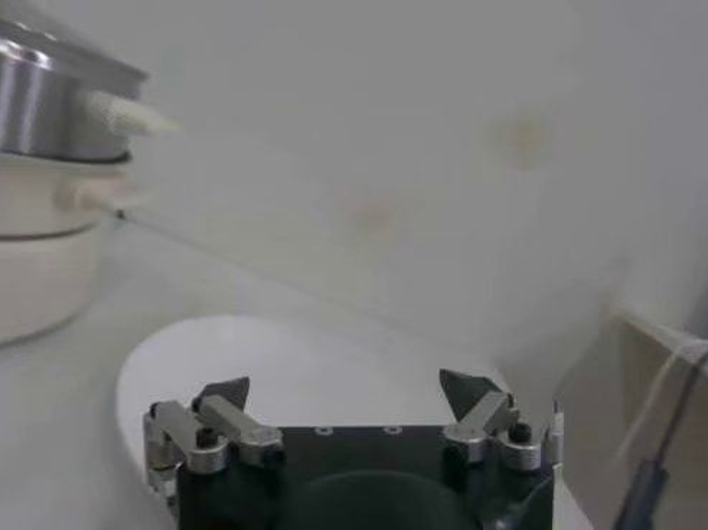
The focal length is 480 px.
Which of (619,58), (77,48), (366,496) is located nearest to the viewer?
(366,496)

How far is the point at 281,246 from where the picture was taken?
0.717 meters

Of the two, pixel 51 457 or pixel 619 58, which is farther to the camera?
pixel 619 58

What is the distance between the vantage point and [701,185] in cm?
69.4

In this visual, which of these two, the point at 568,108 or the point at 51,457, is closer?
the point at 51,457

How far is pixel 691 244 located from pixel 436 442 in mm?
726

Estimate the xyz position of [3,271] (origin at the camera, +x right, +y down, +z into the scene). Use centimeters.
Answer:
(-23.9, 0.4, 30.7)

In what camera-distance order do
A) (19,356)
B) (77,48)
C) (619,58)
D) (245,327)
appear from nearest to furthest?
1. (77,48)
2. (19,356)
3. (245,327)
4. (619,58)

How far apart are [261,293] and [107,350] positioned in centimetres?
27.3

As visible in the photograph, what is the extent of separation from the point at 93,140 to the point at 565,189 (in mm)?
611

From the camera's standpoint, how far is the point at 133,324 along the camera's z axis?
17.32 inches

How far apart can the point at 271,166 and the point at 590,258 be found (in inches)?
19.19

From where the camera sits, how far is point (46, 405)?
0.302 meters

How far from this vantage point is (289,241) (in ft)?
2.344

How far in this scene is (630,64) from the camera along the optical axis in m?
0.657

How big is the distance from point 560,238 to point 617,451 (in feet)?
1.242

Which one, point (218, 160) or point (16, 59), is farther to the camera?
point (218, 160)

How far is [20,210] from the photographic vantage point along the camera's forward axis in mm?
298

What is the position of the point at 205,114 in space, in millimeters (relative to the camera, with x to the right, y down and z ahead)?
(-218, -220, 685)

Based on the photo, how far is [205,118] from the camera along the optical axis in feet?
2.244

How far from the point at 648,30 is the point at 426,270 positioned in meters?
0.427

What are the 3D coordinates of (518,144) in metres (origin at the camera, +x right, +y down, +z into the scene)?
(0.229, -0.168, 0.682)

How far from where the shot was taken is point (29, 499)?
0.776 feet
